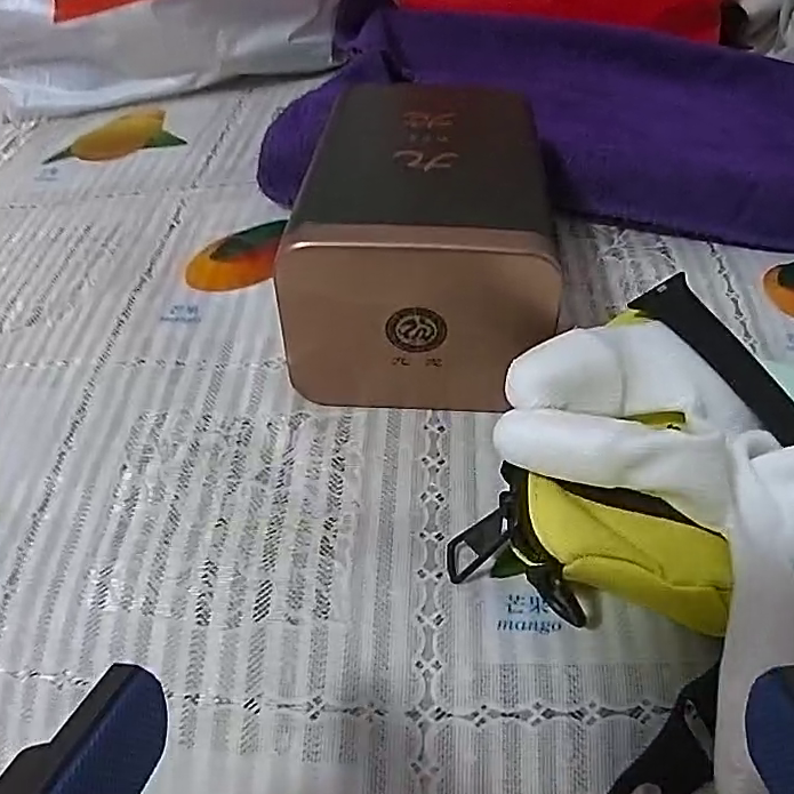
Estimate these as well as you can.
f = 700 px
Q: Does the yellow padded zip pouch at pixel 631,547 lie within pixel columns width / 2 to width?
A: yes
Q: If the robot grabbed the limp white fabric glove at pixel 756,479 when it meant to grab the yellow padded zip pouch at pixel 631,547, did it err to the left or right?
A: right
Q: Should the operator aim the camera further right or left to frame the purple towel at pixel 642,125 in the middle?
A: right
